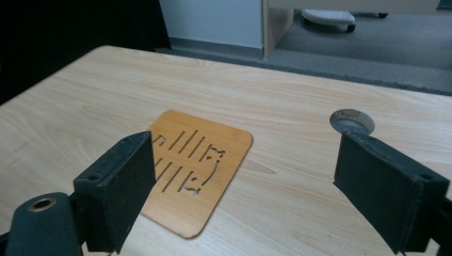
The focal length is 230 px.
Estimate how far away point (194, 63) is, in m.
0.43
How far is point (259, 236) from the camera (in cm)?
20.2
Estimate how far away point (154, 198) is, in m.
0.24
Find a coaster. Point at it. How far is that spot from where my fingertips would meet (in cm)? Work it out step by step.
Where the fingertips would meet: pixel (243, 141), depth: about 11.2 cm
Coaster: pixel (196, 160), depth: about 26.5 cm
Ahead = object depth - fingertip depth = 26.5 - 11.2 = 15.3 cm
Right of the fingertips: about -4.2 cm
Down from the fingertips: about 3.1 cm
Total distance = sqrt(ahead^2 + right^2 + down^2) = sqrt(15.3^2 + (-4.2)^2 + 3.1^2) = 16.2 cm
